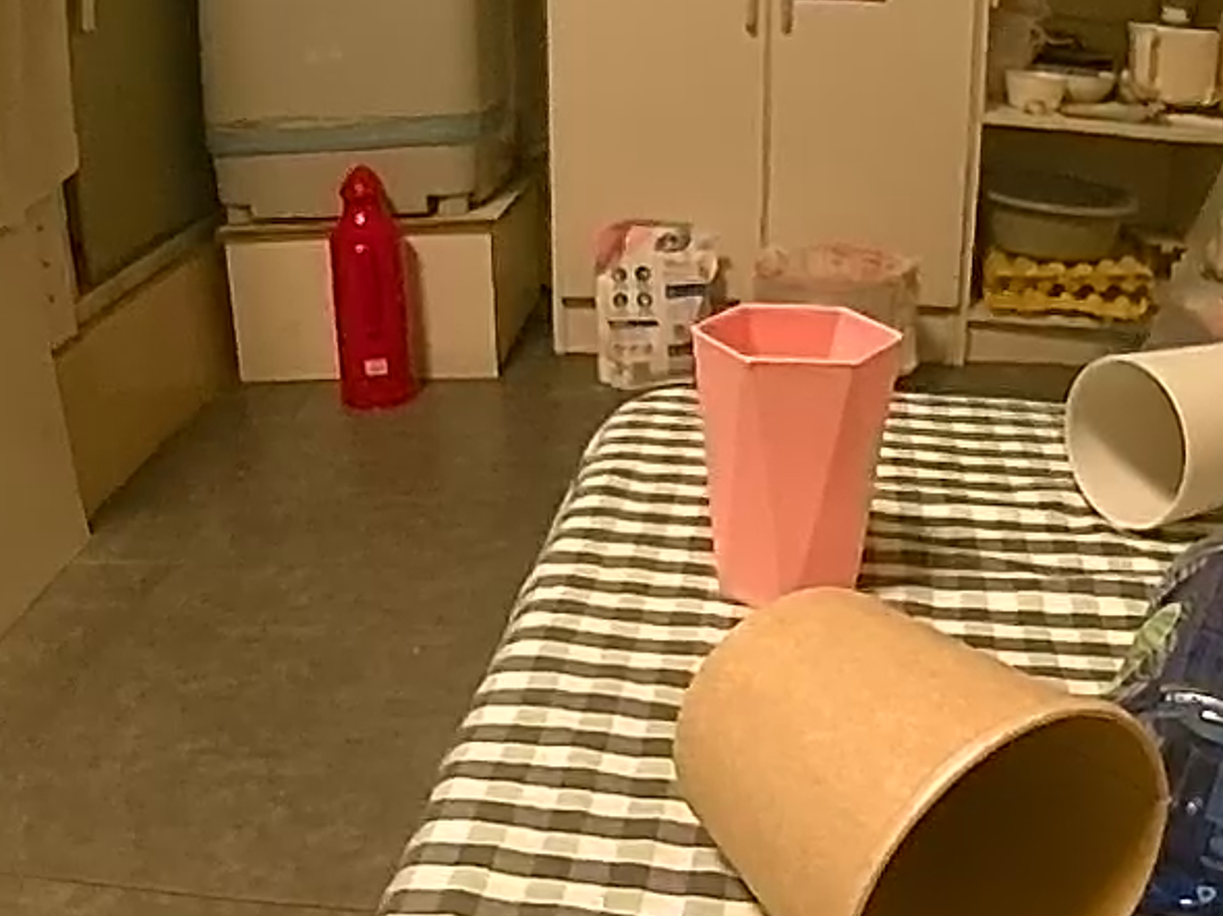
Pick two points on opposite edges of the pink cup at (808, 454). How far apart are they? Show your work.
Actual size ≈ 5.7 cm
Endpoints: (705, 454), (877, 454)
Apparent size = 877 - 705 = 172 px
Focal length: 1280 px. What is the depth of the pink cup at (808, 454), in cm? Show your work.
Depth = focal length * actual size / apparent size = 1280 * 5.7 / 172 = 42.4 cm
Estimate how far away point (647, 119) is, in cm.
197.9
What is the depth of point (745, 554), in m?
0.437
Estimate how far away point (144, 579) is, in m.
1.496
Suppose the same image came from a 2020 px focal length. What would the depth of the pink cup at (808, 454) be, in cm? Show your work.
Depth = focal length * actual size / apparent size = 2020 * 5.7 / 172 = 66.9 cm
